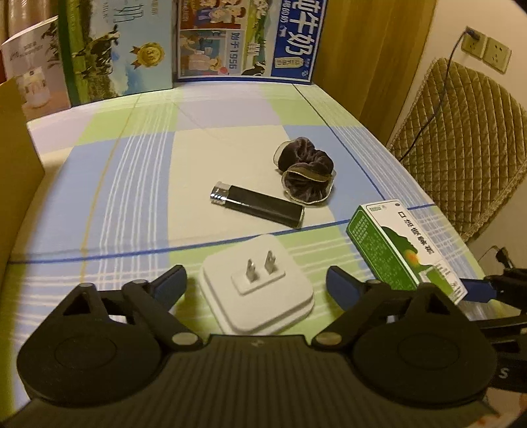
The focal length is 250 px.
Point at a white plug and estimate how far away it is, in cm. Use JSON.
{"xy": [255, 288], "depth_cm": 13.3}
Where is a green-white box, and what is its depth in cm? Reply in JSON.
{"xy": [390, 239], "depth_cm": 16.8}
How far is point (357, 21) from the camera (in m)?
0.462
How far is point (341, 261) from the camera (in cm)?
18.9
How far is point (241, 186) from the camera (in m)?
0.234
